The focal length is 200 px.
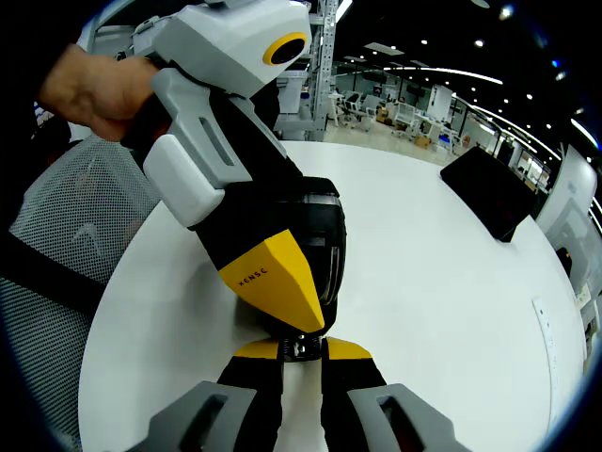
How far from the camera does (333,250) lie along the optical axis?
0.290ft

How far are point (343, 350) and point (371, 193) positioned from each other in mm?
244

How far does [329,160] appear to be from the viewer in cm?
36.8

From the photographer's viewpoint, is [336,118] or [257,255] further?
[336,118]

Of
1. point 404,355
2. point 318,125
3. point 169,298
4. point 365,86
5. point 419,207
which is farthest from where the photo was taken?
point 365,86

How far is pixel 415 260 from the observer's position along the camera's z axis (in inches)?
7.57

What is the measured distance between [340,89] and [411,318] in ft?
19.025

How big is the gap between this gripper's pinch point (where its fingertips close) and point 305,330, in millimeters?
47

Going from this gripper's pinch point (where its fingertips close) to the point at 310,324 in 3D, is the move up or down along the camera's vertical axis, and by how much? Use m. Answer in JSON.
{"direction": "up", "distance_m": 0.024}

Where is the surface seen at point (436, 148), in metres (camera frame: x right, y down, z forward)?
(2.782, -1.890, 3.160)

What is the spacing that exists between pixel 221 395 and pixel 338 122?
430.6 cm

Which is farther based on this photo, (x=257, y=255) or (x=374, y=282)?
(x=374, y=282)

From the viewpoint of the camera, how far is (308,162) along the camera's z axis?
0.352 m

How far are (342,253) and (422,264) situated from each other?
0.495 feet

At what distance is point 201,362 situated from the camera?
0.111m

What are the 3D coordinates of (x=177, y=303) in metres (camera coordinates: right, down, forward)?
(-0.109, 0.056, 0.141)

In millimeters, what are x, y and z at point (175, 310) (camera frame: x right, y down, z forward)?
(-109, 61, 136)

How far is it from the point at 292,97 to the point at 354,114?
3.684 metres

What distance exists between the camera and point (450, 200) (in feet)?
1.005

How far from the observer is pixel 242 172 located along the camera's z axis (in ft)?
0.259

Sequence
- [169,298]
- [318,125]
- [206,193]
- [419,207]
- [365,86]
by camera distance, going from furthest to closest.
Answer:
[365,86] → [318,125] → [419,207] → [169,298] → [206,193]

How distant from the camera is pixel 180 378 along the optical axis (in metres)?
0.097

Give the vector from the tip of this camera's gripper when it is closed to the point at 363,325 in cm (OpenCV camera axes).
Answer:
(4.3, 0.6, 1.6)

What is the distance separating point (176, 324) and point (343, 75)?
6.045 meters

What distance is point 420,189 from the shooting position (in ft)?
1.031

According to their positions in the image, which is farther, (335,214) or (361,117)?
(361,117)

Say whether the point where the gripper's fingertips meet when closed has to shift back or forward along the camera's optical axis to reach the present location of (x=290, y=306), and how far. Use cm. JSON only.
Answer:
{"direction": "back", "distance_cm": 4.8}
